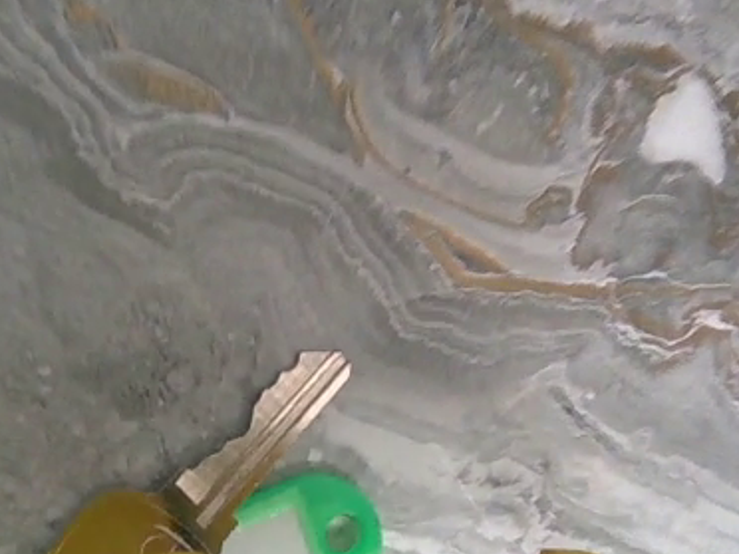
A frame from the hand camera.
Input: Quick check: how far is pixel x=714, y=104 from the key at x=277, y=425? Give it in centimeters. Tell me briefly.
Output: Measured in 3D, the distance from pixel x=714, y=104 to the key at x=277, y=425 is 10.0 centimetres.
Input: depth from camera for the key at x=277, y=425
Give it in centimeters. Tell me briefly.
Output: The range from the camera to the key at x=277, y=425 is 11.4 centimetres.
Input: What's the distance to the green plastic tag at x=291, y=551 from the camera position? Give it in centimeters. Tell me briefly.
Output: From the lens, the green plastic tag at x=291, y=551 is about 11.5 centimetres away.
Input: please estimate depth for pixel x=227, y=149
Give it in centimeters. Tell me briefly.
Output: The estimated depth of pixel x=227, y=149 from the camera is 10.7 centimetres.
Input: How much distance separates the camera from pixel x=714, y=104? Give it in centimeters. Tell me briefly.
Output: The depth of pixel x=714, y=104 is 14.6 centimetres.
